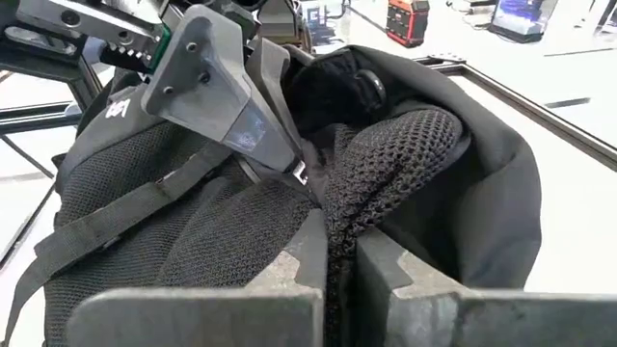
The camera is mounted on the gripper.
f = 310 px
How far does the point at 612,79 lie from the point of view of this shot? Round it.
around 242 cm

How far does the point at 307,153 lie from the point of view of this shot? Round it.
around 16 cm

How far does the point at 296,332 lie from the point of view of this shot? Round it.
around 3 cm

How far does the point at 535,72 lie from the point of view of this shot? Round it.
around 258 cm

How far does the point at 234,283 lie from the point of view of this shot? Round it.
around 12 cm

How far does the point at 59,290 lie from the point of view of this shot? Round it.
around 15 cm

